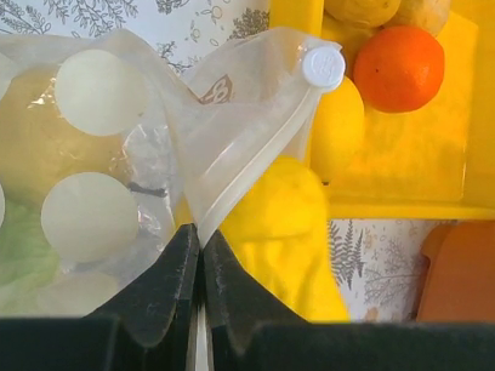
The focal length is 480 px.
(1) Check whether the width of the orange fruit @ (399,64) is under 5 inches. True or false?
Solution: true
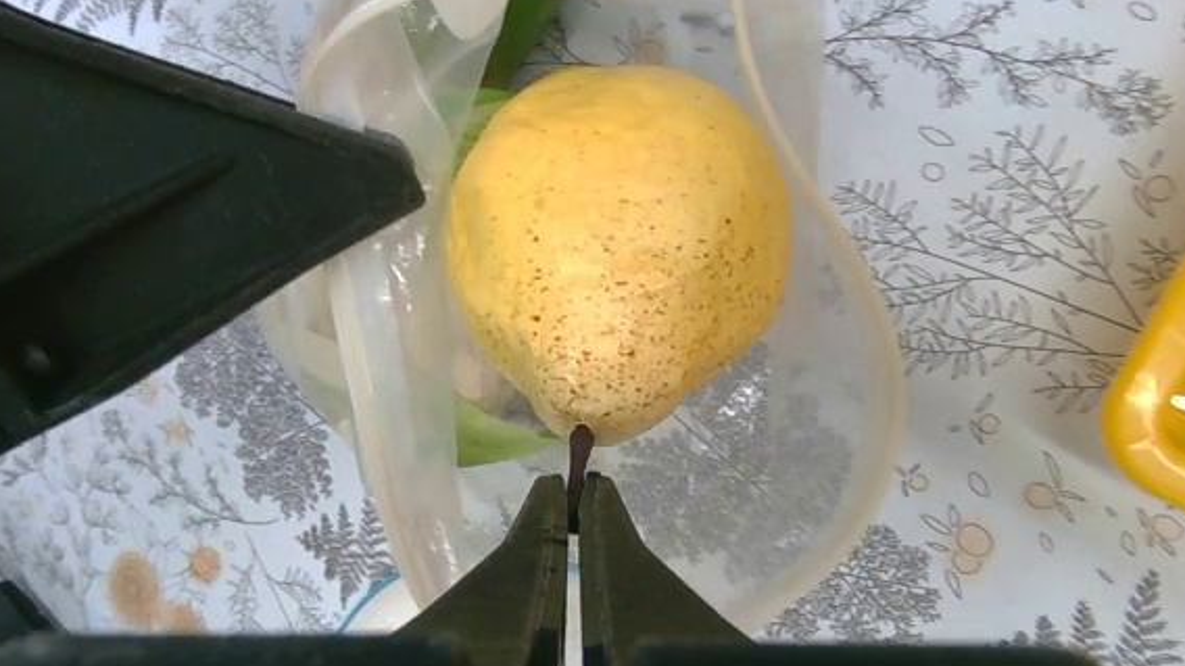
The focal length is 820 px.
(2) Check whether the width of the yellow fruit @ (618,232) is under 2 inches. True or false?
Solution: false
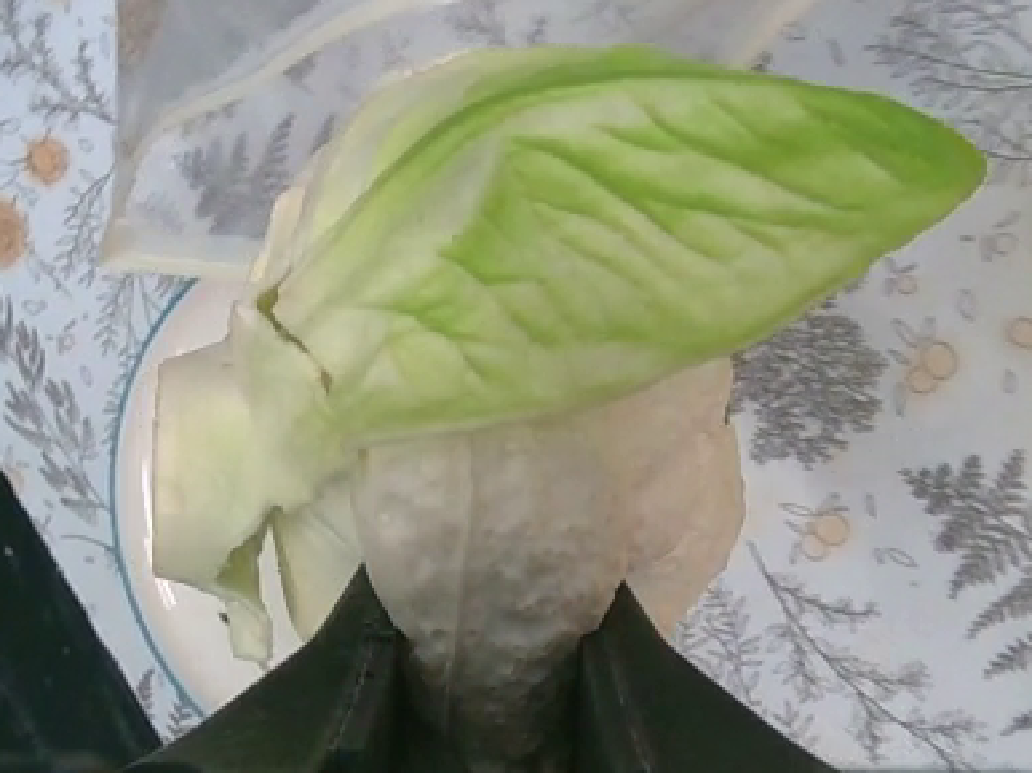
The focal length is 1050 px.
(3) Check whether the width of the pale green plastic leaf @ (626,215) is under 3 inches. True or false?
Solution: true
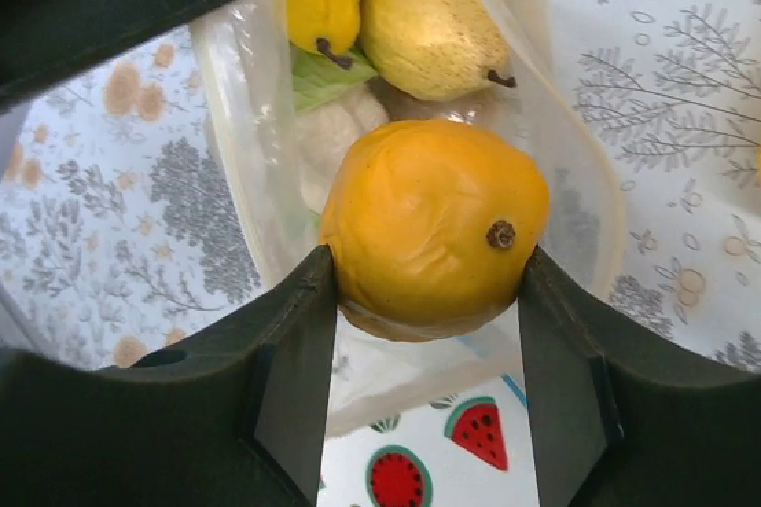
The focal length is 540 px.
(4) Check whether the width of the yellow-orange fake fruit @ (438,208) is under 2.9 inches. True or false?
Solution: true
